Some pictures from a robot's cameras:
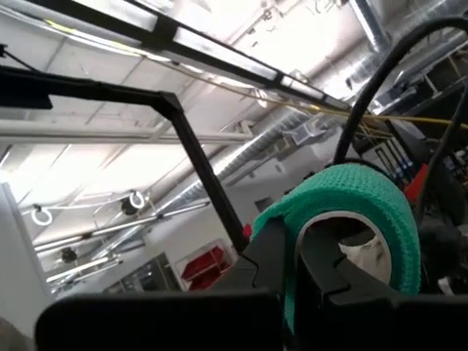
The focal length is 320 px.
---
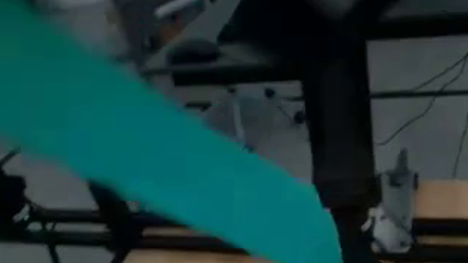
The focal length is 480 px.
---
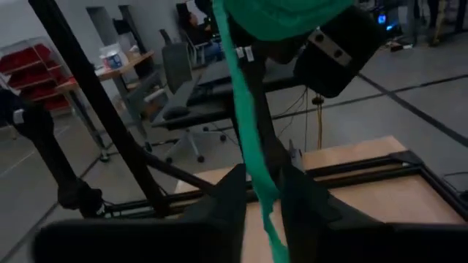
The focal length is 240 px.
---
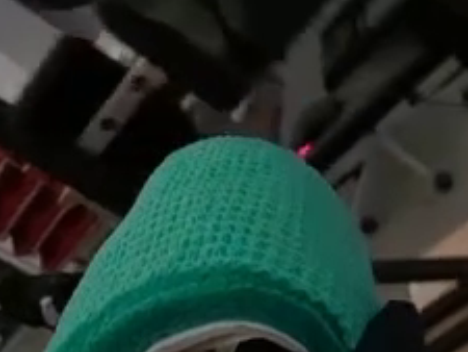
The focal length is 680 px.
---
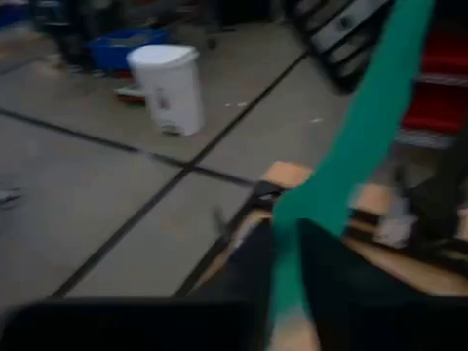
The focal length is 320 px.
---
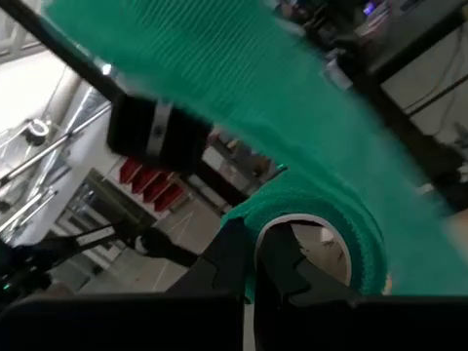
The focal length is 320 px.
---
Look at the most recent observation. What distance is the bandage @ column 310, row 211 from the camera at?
The bandage @ column 310, row 211 lies at roughly 0.10 meters from the camera.
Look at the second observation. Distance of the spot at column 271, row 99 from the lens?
Relative to the camera, the spot at column 271, row 99 sits at a depth of 2.79 meters.
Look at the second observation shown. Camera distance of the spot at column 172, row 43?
The depth at the spot at column 172, row 43 is 1.17 meters.
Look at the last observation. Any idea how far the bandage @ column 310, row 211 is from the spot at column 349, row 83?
The distance of the bandage @ column 310, row 211 from the spot at column 349, row 83 is about 0.46 meters.
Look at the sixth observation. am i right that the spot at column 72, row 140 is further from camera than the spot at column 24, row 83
Yes
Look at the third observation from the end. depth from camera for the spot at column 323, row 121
The distance from the camera to the spot at column 323, row 121 comes out to 1.15 meters.
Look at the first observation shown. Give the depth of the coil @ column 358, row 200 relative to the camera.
The range from the camera to the coil @ column 358, row 200 is 0.09 meters.
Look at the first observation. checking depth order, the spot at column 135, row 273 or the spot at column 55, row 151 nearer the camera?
The spot at column 135, row 273 and the spot at column 55, row 151 differ in depth, and the closer of them is the spot at column 55, row 151.
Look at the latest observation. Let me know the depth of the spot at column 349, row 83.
The camera sees the spot at column 349, row 83 at a depth of 0.50 meters.
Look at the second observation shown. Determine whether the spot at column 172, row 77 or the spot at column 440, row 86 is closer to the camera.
The spot at column 172, row 77 and the spot at column 440, row 86 differ in depth, and the closer of them is the spot at column 172, row 77.
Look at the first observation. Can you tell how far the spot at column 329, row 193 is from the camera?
From the lens, the spot at column 329, row 193 is about 0.09 meters away.
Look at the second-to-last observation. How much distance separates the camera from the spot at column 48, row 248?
In camera coordinates, the spot at column 48, row 248 has a depth of 1.83 meters.
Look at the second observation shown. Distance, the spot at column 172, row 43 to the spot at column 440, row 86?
Between the spot at column 172, row 43 and the spot at column 440, row 86, the distance is 1.87 meters.
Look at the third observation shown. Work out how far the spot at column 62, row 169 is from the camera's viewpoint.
The spot at column 62, row 169 sits 0.67 meters from the camera.
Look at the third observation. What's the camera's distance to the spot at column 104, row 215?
The spot at column 104, row 215 is at a depth of 0.78 meters.
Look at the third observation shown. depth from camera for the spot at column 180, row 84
Looking through the camera, the spot at column 180, row 84 is about 2.33 meters away.
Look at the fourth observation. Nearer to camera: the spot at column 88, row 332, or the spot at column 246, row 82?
Looking at the spot at column 88, row 332 and the spot at column 246, row 82, what sits nearer the lens is the spot at column 88, row 332.
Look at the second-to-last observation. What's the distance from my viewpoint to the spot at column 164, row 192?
In camera coordinates, the spot at column 164, row 192 has a depth of 2.05 meters.
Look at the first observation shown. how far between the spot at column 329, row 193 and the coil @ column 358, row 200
Straight-line distance, the spot at column 329, row 193 to the coil @ column 358, row 200: 0.01 meters.
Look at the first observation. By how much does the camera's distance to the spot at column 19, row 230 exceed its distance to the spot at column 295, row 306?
The spot at column 19, row 230 sits deeper in the scene than the spot at column 295, row 306, by 2.63 meters.
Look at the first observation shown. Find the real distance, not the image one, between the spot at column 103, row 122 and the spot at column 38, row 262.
The estimated distance from the spot at column 38, row 262 to the spot at column 103, row 122 is 1.39 meters.
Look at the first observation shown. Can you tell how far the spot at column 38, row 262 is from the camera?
The spot at column 38, row 262 sits 2.71 meters from the camera.
